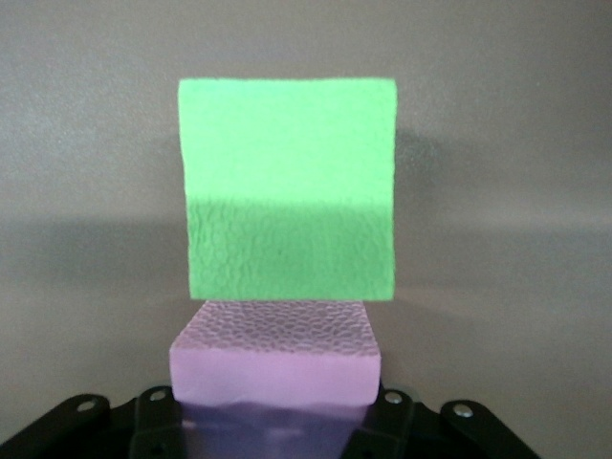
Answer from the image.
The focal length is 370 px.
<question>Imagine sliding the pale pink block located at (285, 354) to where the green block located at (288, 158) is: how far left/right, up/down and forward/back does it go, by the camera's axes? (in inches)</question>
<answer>0.1 right; 2.1 up; 0.5 back</answer>
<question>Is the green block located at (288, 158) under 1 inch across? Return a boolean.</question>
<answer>False</answer>
